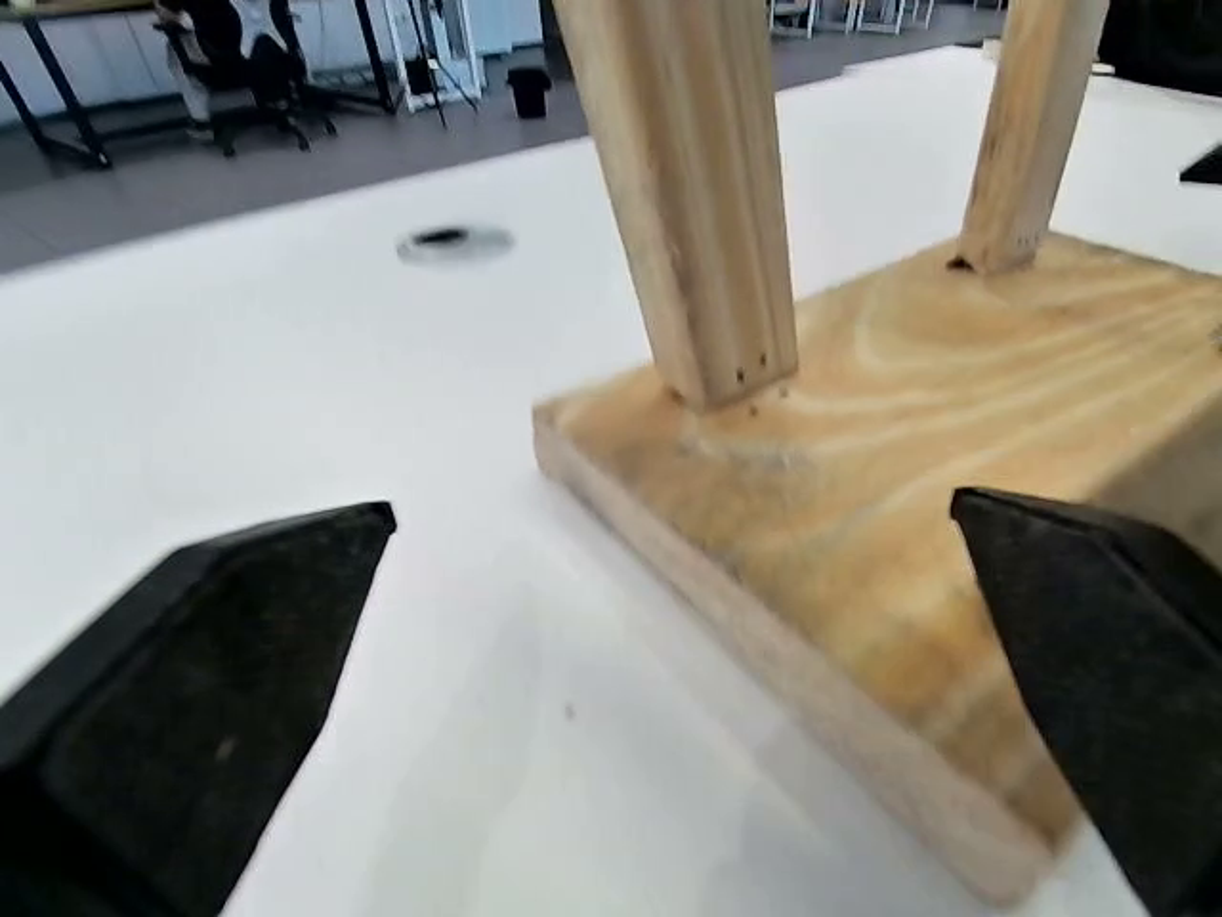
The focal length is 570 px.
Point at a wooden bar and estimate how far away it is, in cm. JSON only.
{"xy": [673, 75], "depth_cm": 12.9}
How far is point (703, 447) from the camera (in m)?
0.163
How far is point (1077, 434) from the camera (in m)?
0.157
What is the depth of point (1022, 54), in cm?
19.4
